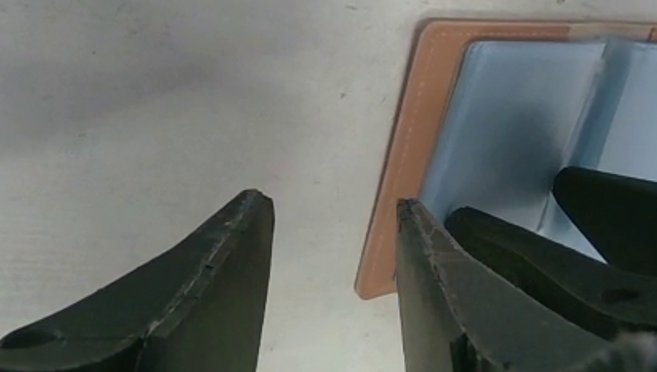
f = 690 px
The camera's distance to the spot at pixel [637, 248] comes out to 23.6 cm.
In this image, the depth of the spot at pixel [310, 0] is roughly 18.1 cm.
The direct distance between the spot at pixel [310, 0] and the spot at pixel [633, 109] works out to 13.9 cm.
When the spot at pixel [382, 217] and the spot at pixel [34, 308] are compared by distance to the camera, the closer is the spot at pixel [34, 308].
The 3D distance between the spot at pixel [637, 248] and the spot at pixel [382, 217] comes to 8.8 cm.
